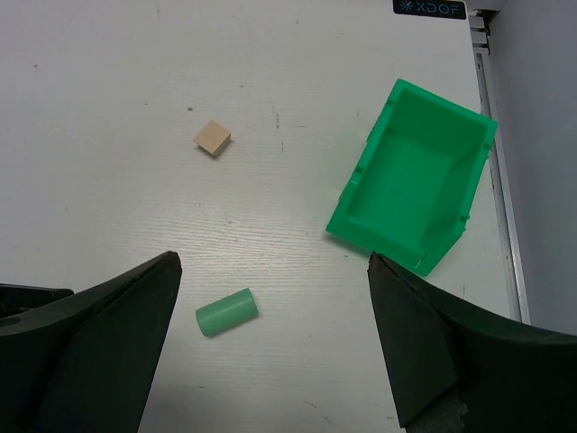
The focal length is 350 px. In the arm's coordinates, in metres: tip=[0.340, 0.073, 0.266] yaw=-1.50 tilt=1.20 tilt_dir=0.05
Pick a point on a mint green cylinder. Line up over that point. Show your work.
Mint green cylinder: pixel (223, 315)
Spot straight below the gripper: (272, 306)
Error right in the picture: about -0.050 m
Error up in the picture: about -0.011 m
Picture right, in the arm's axes = (cos(yaw), sin(yaw)) = (cos(-1.50), sin(-1.50)) = (0.071, -0.997)
Picture up, in the arm's axes = (-sin(yaw), cos(yaw)) = (0.997, 0.071)
Move = error right * picture right + error up * picture up = -0.050 * (0.071, -0.997) + (-0.011) * (0.997, 0.071) = (-0.015, 0.049) m
New position = tip + move = (0.340, 0.073) + (-0.015, 0.049) = (0.325, 0.122) m
Distance to move = sqrt((-0.015)^2 + 0.049^2) = 0.051 m
Lined up to begin with (within 0.02 m)? 0.051 >= 0.02, so no
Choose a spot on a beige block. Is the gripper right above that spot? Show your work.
Beige block: pixel (213, 137)
Spot straight below the gripper: (272, 306)
Error right in the picture: about -0.075 m
Error up in the picture: about 0.193 m
Picture right, in the arm's axes = (cos(yaw), sin(yaw)) = (cos(-1.50), sin(-1.50)) = (0.071, -0.997)
Picture up, in the arm's axes = (-sin(yaw), cos(yaw)) = (0.997, 0.071)
Move = error right * picture right + error up * picture up = -0.075 * (0.071, -0.997) + 0.193 * (0.997, 0.071) = (0.187, 0.088) m
New position = tip + move = (0.340, 0.073) + (0.187, 0.088) = (0.527, 0.161) m
Distance to move = sqrt(0.187^2 + 0.088^2) = 0.207 m
Lined up (within 0.02 m)? 0.207 >= 0.02, so no
